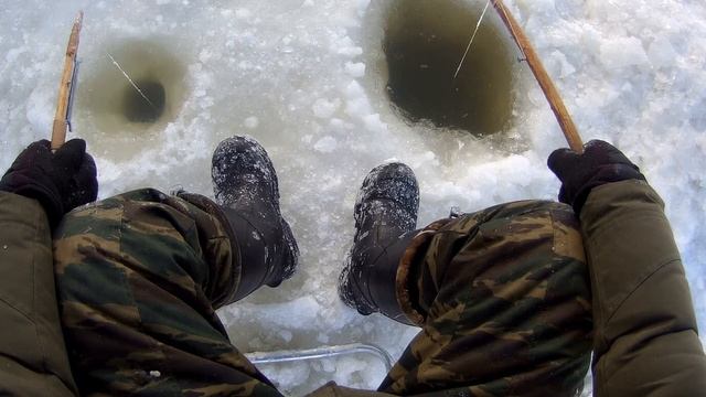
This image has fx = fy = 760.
object width the black glove seen at <589, 170> - 0.4 feet
the ice fishing hole seen at <121, 94> - width - 0.9 feet
camera depth of the black glove seen at <589, 170> - 3.6 feet
the small ice fishing hole seen at <145, 102> span across - 0.3 feet
the black rubber boot seen at <254, 213> length - 0.9 feet
distance camera to the ice fishing hole seen at <121, 94> - 5.3 feet
